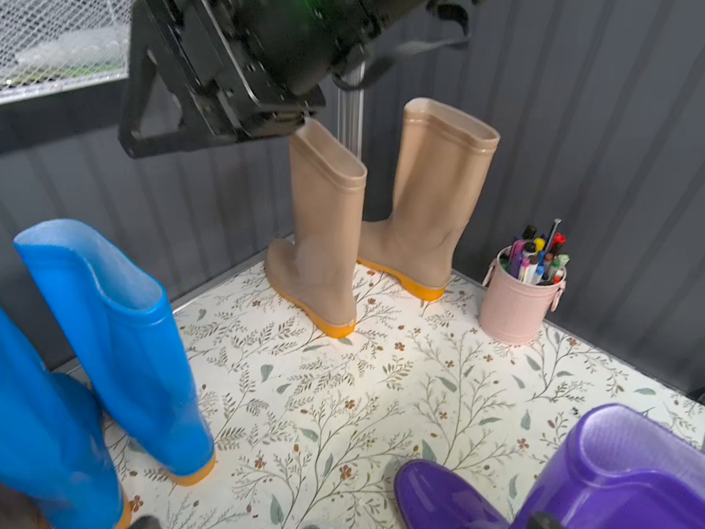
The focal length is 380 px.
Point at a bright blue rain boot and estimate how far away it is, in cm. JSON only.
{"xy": [109, 304], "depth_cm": 27.2}
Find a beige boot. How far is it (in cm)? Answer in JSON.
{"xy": [448, 144], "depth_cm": 52.0}
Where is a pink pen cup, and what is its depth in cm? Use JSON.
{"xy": [517, 304], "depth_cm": 56.2}
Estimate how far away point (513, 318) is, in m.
0.579
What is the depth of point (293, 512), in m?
0.434
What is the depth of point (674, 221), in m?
0.509
